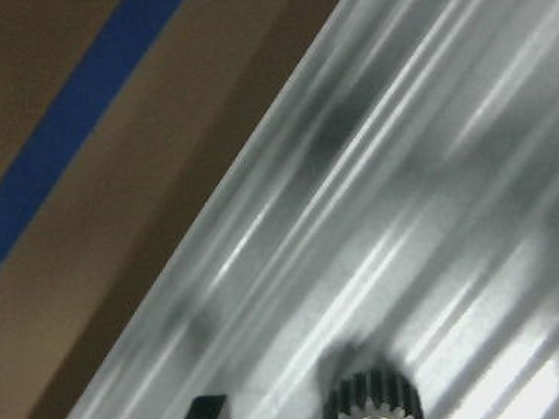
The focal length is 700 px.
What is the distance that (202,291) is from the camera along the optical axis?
0.492 feet

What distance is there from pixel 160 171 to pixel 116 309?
33 millimetres

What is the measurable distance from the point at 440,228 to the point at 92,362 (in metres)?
0.083

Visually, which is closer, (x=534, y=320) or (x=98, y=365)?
(x=534, y=320)

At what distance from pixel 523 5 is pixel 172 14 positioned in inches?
2.67

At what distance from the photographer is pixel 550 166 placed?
132 mm

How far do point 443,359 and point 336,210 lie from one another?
0.128 feet

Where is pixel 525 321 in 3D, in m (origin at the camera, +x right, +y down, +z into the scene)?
(0.050, 0.023, 0.141)

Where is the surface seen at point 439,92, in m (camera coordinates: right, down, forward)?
(0.031, -0.022, 0.131)

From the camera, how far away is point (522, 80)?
12.8cm

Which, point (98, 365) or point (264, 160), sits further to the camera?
point (98, 365)

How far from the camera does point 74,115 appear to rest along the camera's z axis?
0.149 m

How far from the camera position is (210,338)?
0.153 metres

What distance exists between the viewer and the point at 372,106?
0.134 metres

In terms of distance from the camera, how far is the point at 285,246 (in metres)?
0.145

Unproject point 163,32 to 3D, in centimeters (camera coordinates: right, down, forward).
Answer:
(-2.3, -3.5, 14.1)

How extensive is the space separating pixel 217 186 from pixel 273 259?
19 mm

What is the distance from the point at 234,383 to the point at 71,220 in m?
0.049

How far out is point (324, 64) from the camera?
0.432 ft

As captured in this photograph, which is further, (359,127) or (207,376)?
(207,376)

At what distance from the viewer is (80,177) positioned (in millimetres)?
152
